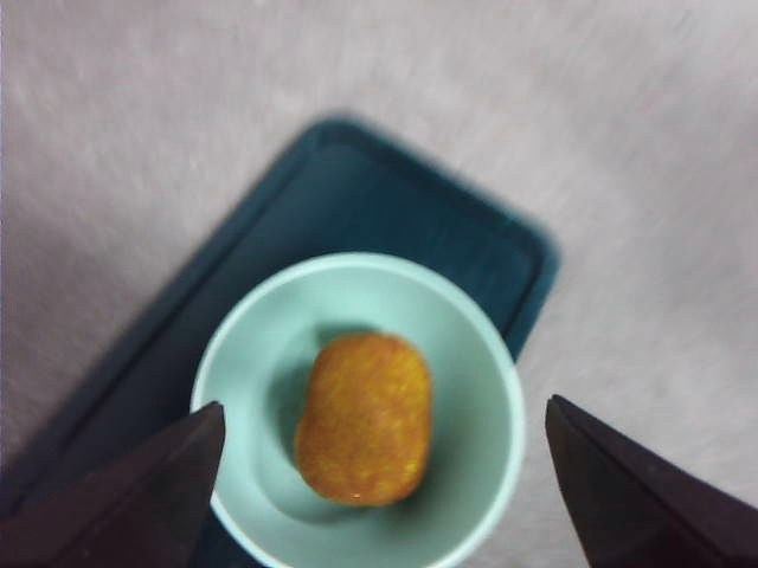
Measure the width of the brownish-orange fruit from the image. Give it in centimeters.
5.3 centimetres
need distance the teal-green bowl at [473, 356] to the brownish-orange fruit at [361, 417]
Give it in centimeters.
5.5 centimetres
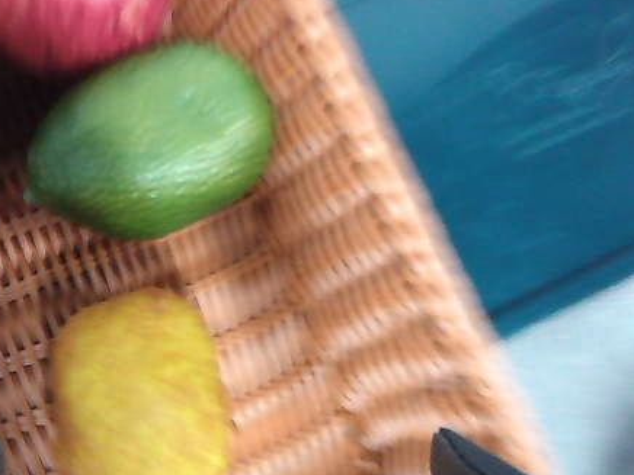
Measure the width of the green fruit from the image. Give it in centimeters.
5.4 centimetres
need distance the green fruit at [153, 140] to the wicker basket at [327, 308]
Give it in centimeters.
8.7 centimetres
